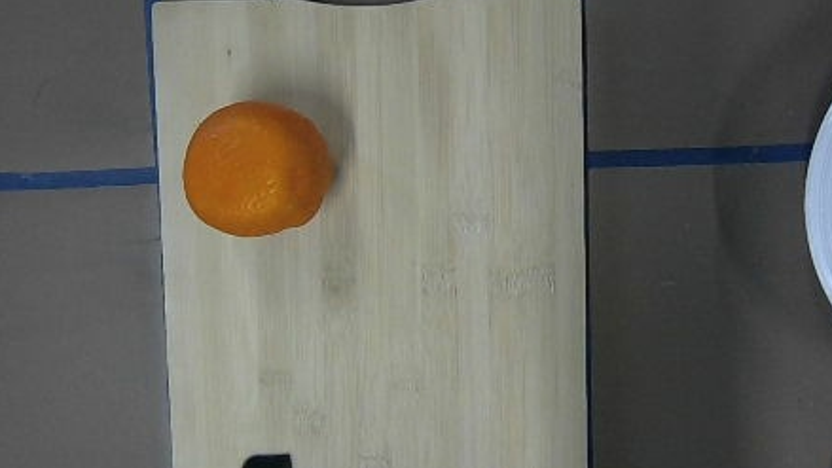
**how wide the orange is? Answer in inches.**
2.9

